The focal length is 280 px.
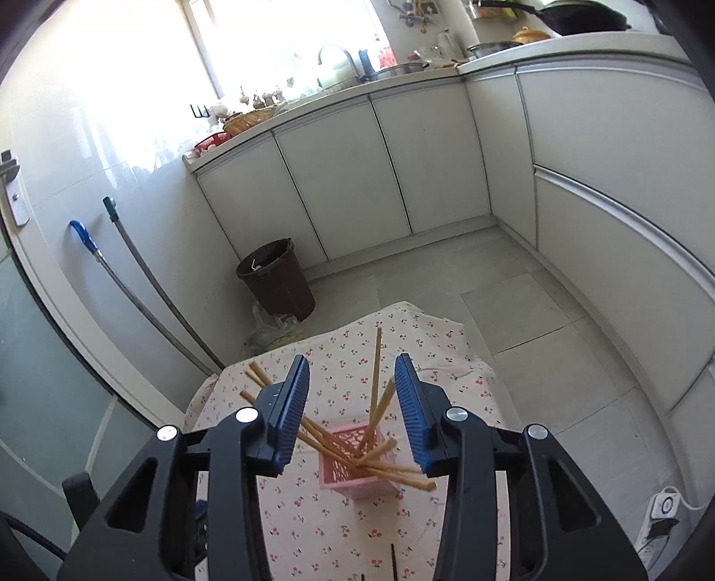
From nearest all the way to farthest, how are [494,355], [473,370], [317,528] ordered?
[317,528], [473,370], [494,355]

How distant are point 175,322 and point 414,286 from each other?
2.857 ft

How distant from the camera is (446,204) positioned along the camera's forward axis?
1.119 metres

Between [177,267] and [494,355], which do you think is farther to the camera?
[177,267]

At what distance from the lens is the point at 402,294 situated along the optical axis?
105.5 centimetres

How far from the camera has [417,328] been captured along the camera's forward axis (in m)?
0.516

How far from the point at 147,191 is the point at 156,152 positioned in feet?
0.668

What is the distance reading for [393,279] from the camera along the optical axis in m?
1.148

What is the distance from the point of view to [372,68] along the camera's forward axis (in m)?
1.149

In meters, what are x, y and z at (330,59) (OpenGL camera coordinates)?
(-0.108, 1.173, -0.994)

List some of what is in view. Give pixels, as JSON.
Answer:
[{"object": "power strip", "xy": [666, 507]}, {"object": "chopsticks", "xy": [376, 380]}]

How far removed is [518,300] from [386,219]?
64.3 centimetres

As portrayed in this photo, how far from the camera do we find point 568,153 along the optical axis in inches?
18.19

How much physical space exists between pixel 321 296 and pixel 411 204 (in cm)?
56.7

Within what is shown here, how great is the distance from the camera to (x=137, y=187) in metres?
0.646

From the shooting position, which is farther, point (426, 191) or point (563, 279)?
point (426, 191)

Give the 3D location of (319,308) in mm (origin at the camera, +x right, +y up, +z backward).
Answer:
(-139, -55, -1163)

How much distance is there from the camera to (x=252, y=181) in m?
1.026
